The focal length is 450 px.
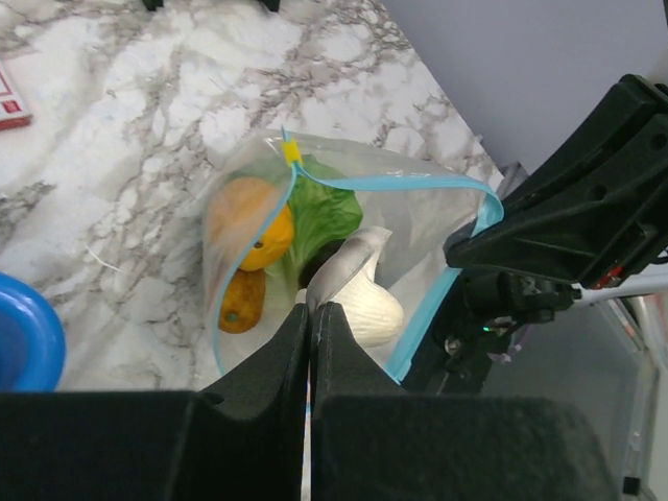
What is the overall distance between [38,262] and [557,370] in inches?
28.83

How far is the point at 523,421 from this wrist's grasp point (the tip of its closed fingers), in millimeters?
119

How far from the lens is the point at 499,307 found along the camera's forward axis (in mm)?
580

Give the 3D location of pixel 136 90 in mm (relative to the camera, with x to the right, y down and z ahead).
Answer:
(-186, -151, 427)

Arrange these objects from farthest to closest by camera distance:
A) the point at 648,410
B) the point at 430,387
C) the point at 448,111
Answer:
the point at 648,410 → the point at 448,111 → the point at 430,387

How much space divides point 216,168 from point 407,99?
34.4 cm

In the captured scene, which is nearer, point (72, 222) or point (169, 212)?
point (72, 222)

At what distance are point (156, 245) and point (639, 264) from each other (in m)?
0.362

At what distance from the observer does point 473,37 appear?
2.304ft

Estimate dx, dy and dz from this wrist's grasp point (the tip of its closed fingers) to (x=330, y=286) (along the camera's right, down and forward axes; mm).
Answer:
(5, -8, 3)

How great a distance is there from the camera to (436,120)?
70.4 cm

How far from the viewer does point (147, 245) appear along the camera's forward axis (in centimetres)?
39.8

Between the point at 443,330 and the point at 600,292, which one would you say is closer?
the point at 600,292

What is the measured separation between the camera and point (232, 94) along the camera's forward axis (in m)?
0.490

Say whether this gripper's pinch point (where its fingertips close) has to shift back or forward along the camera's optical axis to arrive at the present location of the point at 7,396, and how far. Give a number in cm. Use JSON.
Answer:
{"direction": "back", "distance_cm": 11.5}

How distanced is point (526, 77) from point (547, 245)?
55.9cm

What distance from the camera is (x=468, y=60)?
2.392 ft

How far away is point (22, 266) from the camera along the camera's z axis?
0.339 meters

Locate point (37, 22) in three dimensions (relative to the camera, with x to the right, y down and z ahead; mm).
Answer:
(-256, -196, 389)

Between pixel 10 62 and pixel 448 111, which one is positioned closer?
pixel 10 62

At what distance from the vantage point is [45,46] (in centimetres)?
38.9

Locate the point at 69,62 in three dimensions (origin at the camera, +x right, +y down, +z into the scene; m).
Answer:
(-0.233, -0.166, 0.397)

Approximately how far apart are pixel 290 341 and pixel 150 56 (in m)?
0.434

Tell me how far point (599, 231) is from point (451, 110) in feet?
1.786

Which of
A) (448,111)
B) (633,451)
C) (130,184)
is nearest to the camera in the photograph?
(130,184)

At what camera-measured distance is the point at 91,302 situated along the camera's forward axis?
14.21 inches

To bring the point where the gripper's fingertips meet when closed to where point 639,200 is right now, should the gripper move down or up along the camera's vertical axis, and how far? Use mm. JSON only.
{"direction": "up", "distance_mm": 45}
